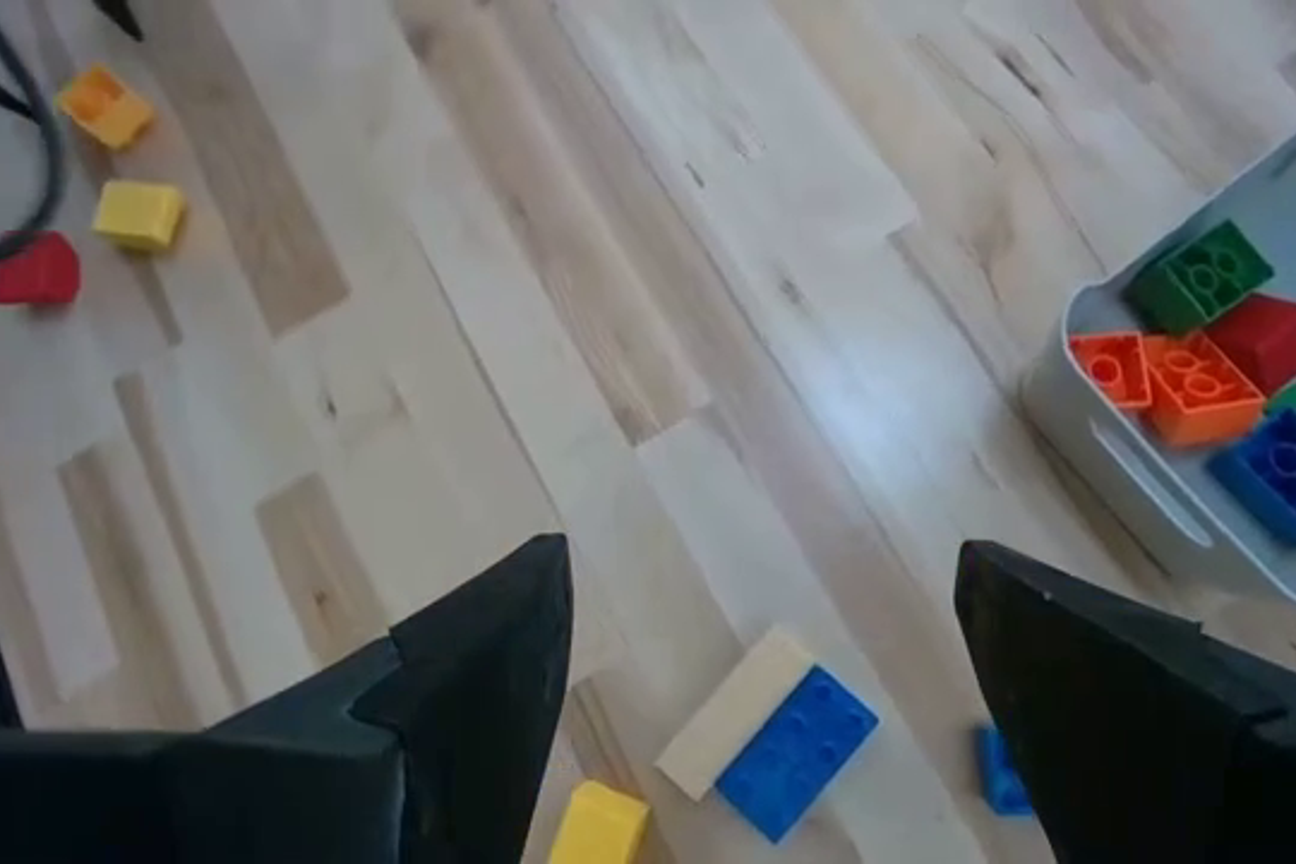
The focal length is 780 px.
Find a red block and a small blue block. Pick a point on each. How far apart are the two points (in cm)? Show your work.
Red block: pixel (1266, 332), depth ≈ 32.1 cm
Small blue block: pixel (807, 742), depth ≈ 30.9 cm
Gap in the image plane ≈ 25.4 cm
Depth gap = 32.1 - 30.9 = 1.2 cm
Distance = √(gap in the image plane² + depth gap²) = √(25.4² + 1.2²) = 25.4 cm
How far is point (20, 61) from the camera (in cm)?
45.8
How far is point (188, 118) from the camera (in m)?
0.435
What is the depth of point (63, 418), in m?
0.402
